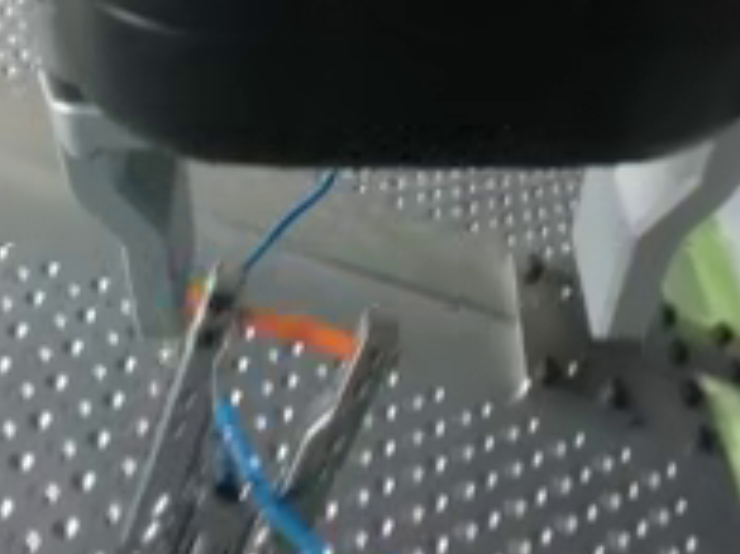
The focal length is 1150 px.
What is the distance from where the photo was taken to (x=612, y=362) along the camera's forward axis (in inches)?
20.54

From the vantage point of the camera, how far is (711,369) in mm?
550

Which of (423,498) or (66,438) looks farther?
(423,498)

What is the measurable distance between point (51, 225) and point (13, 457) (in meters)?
0.129

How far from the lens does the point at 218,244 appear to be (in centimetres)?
48.9

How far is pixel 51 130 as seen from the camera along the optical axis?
1.686ft

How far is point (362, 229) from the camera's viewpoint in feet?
1.773

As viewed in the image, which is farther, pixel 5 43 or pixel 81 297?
pixel 5 43

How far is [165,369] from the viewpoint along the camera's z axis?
0.414 metres

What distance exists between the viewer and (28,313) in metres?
0.412

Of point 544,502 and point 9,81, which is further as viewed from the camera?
point 9,81

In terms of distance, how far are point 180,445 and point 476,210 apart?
41.2 cm

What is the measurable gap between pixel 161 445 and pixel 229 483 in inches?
0.66

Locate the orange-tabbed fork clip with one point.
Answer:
(335, 407)

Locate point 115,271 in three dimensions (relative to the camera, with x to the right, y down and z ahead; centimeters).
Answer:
(-10.0, -0.2, 44.9)

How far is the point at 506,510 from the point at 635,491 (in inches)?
2.49

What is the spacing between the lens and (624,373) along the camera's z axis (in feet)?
1.705

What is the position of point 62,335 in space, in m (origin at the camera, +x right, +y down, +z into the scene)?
(-0.110, 0.021, 0.409)
